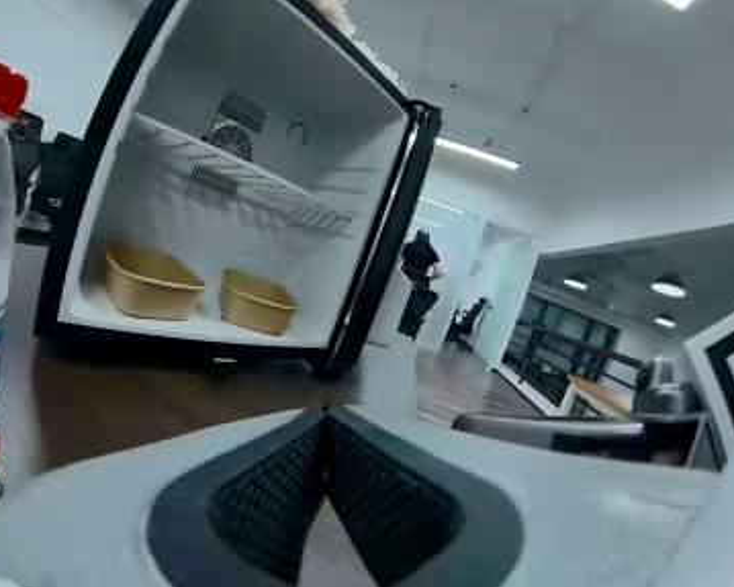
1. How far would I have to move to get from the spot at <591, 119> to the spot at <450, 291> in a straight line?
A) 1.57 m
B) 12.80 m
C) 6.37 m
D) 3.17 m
D)
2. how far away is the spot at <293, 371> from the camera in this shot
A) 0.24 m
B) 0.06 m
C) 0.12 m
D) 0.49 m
D)
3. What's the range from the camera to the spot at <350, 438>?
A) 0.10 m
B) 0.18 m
A)
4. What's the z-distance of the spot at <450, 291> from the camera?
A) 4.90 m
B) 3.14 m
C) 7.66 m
A)
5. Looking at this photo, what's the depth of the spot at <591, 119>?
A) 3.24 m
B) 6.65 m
A)
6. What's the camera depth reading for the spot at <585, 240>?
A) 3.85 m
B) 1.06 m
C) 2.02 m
A)
